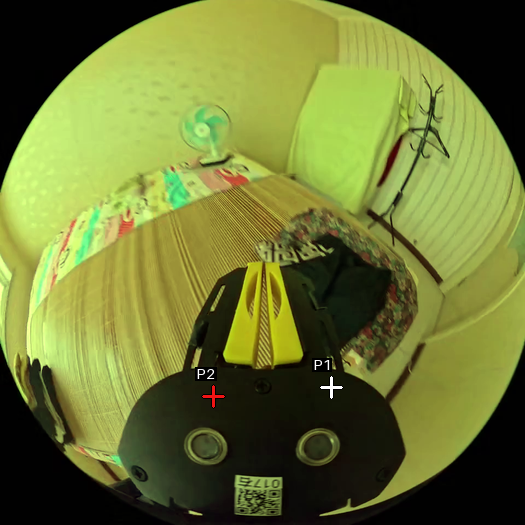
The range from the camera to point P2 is 4.0cm.
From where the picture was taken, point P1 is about 4.2cm away.
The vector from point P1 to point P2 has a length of 4.2cm.
